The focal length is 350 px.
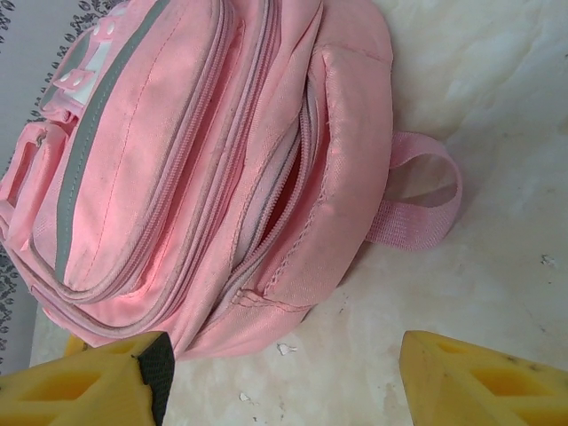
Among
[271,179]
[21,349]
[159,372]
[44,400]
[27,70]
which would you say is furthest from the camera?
[21,349]

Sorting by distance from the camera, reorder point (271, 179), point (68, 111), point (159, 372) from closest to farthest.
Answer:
point (159, 372) < point (271, 179) < point (68, 111)

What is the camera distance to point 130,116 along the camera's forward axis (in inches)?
7.59

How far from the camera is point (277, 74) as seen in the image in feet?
0.548

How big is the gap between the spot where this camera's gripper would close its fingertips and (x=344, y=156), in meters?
0.090

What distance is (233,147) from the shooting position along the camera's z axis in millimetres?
171

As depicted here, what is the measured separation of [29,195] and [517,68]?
14.15 inches

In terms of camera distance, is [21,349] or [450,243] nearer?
[450,243]

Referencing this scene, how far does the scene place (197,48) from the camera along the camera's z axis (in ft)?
0.610

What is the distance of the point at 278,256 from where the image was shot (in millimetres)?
164

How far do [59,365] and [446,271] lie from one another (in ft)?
0.522

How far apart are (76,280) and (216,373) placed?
5.03 inches

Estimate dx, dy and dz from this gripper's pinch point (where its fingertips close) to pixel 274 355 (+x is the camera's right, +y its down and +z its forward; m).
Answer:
(-0.008, 0.060, 0.138)

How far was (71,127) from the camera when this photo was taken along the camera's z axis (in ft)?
0.982

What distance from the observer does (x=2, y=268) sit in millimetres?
760

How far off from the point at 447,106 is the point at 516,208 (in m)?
0.067

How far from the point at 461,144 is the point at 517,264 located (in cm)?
6.6

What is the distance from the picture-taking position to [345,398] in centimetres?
18.9

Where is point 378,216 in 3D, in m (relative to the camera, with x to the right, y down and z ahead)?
(0.051, 0.002, 0.190)

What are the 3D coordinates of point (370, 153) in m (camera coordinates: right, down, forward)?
(0.040, -0.028, 0.163)

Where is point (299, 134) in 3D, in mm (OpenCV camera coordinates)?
(6, -36, 160)

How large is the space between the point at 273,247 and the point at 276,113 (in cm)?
6.2

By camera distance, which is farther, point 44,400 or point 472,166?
point 472,166

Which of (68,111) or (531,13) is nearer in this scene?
(531,13)

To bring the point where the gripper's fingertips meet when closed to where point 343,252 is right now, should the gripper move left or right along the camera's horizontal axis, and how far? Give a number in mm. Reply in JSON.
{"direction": "right", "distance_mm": 27}

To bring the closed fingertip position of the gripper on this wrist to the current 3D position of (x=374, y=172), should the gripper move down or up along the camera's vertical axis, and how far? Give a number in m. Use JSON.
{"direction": "up", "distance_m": 0.055}

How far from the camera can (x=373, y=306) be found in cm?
19.1
